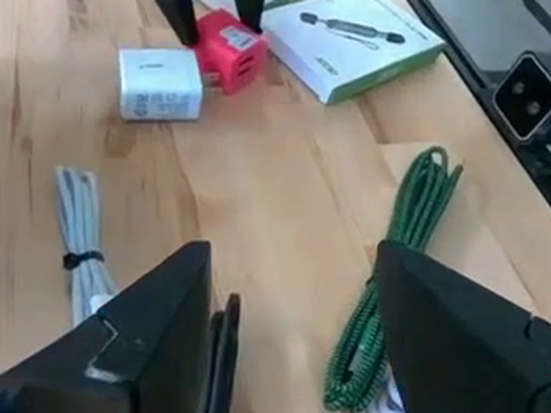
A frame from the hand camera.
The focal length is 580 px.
Depth reading at point x=365, y=68? 38.8 centimeters
Which is nearer to the camera, would you say: point x=229, y=138 or point x=476, y=2? point x=229, y=138
Tell me the distance from the camera to point x=235, y=331. 25.4 centimeters
Depth reading at point x=525, y=328? 7.2 centimeters
How far is point x=240, y=138 from point x=54, y=54? 13.1 centimeters
Camera distance of point x=240, y=138? 34.4 centimeters
